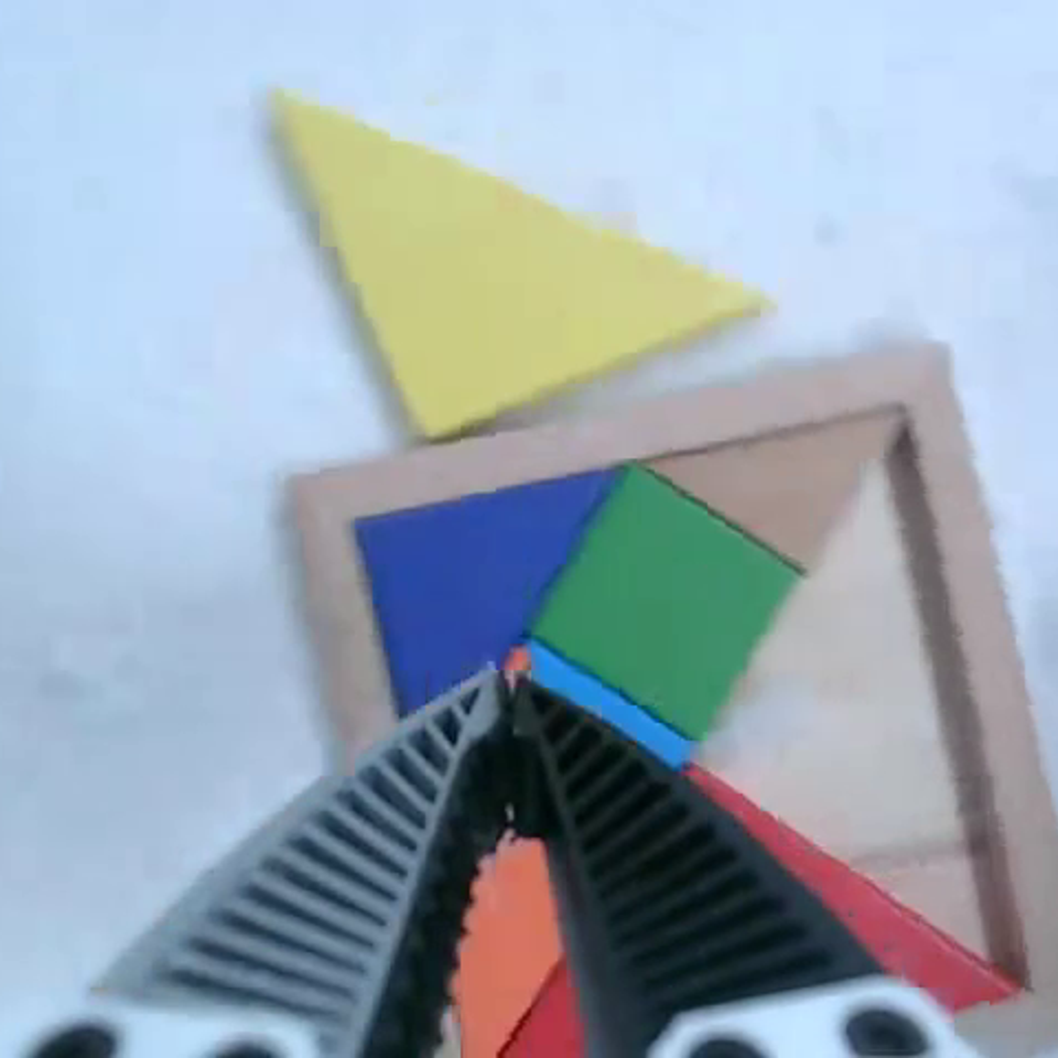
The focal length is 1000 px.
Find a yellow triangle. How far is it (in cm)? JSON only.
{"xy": [486, 285], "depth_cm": 17.0}
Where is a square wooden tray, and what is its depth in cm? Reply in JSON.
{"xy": [981, 662], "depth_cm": 17.1}
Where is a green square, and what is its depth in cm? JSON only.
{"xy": [662, 587], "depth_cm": 16.8}
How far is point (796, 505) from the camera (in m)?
0.17
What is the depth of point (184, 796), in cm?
17.5
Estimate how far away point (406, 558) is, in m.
0.17
